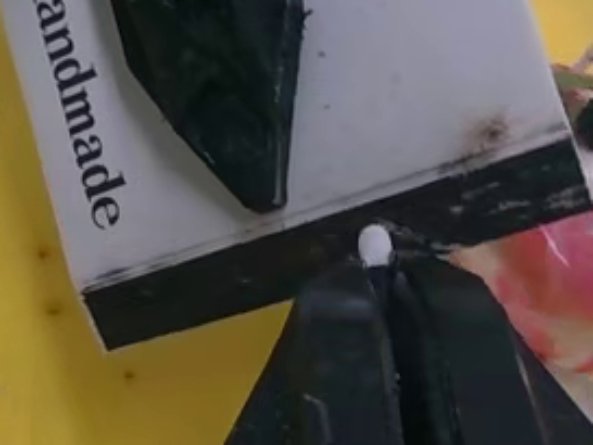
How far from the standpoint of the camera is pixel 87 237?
141 mm

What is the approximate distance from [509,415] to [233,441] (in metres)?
0.023

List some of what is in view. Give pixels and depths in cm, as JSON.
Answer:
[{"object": "match", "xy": [372, 248], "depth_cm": 10.4}]

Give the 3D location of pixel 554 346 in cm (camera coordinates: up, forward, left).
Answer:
(-3.0, 20.4, -6.2)

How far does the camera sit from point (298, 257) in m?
0.129

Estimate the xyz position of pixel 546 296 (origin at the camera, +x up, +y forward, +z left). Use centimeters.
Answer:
(-1.7, 19.7, -5.8)

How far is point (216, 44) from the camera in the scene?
12.2 centimetres

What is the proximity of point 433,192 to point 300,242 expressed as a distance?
0.021 m

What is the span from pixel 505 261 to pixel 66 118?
108 mm

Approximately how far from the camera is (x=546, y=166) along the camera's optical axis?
118mm

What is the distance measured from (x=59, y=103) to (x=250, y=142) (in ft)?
0.127

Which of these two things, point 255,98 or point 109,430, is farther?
point 109,430

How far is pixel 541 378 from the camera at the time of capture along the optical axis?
76mm

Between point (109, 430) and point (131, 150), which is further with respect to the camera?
point (109, 430)

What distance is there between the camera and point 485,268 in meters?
0.204

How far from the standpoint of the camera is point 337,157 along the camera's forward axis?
4.95 inches

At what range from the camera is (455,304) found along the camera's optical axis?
82 millimetres
